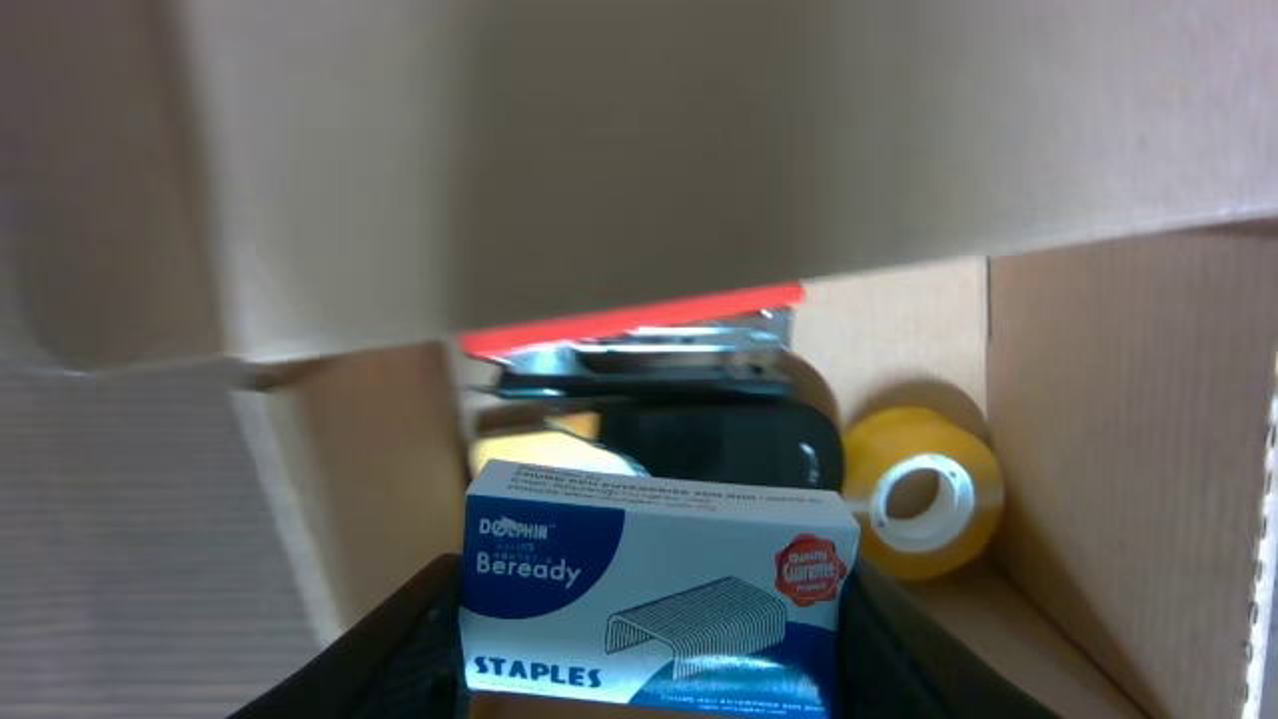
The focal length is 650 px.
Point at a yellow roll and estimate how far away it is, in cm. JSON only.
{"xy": [903, 442], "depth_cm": 20.9}
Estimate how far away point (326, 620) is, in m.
0.13
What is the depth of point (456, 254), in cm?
11.0
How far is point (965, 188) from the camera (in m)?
0.11
